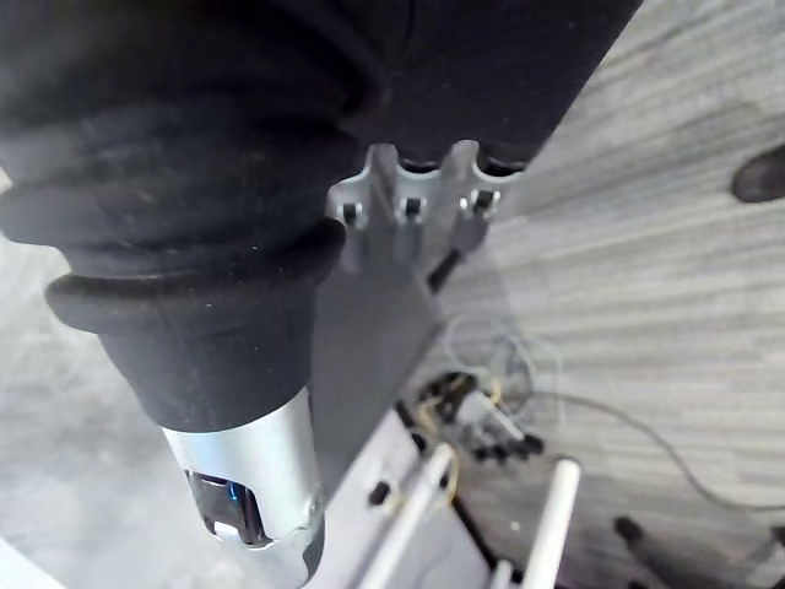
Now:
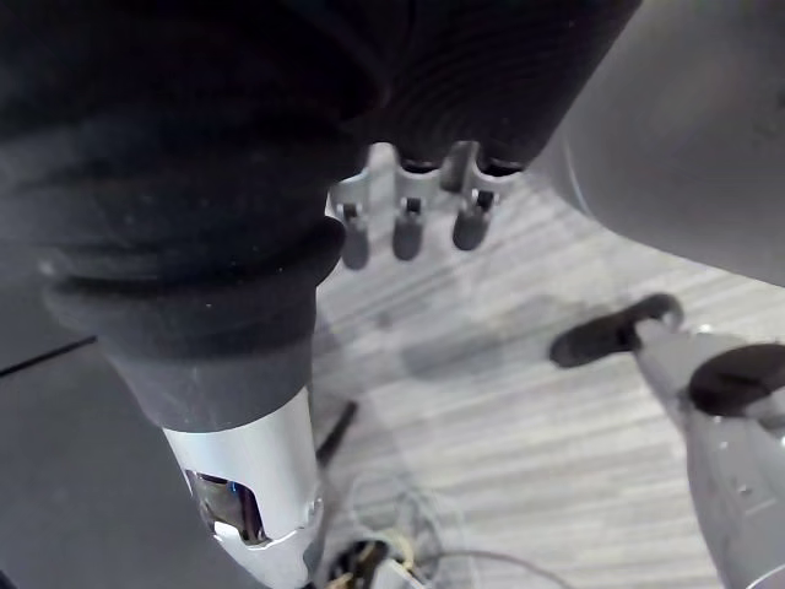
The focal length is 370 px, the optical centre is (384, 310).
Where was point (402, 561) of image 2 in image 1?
[490, 395]
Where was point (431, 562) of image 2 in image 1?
[518, 400]
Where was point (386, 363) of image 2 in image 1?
[509, 195]
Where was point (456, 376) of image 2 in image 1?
[593, 211]
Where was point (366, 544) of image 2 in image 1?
[457, 376]
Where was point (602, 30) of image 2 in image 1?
on the gripper
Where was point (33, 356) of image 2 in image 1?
hidden
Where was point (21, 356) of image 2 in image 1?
hidden
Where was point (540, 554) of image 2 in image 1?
[640, 406]
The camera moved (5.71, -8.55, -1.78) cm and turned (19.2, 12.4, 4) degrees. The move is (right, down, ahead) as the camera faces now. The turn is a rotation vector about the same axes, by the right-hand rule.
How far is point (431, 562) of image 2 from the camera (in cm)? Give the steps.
Same point in image 1: (518, 400)
Lens distortion: small
Corrected for the turn = (518, 400) rotated by (-19.2, -12.4, -4) degrees = (456, 531)
Parallax in y = 531 - 562 = -31 px
Pixels from centre = 531 - 310 = 221 px
Depth = (focal length * move down - pixels from centre * move ahead) / parallax = (370 * (-8.55) - 221 * (-1.78)) / (-31) = (-3163.5 - (-393.38)) / (-31) = -2770.12 / (-31) = 89.4 cm
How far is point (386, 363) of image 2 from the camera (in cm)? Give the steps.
Same point in image 1: (509, 195)
Lens distortion: small
Corrected for the turn = (509, 195) rotated by (-19.2, -12.4, -4) degrees = (417, 320)
Parallax in y = 320 - 363 = -43 px
Pixels from centre = 320 - 310 = 10 px
Depth = (focal length * move down - pixels from centre * move ahead) / parallax = (370 * (-8.55) - 10 * (-1.78)) / (-43) = (-3163.5 - (-17.8)) / (-43) = -3145.7 / (-43) = 73.2 cm
